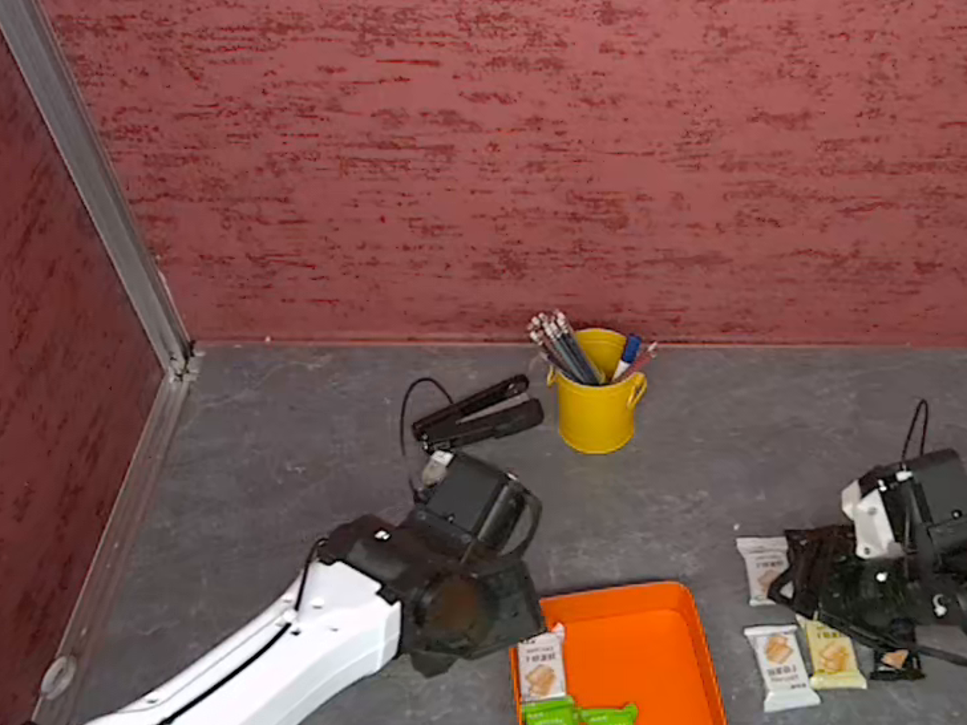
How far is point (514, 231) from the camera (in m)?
1.128
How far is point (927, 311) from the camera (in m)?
1.234
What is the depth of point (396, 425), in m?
1.154
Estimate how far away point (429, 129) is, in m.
1.025
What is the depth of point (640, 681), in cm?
94.3
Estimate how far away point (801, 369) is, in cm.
122.5
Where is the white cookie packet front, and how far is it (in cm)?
(779, 660), 94.6 cm
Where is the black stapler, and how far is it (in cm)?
(508, 405), 114.9 cm
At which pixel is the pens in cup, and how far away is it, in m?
(550, 329), 1.016 m
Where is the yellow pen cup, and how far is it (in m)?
(594, 417), 1.093 m
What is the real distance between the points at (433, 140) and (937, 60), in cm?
52.4
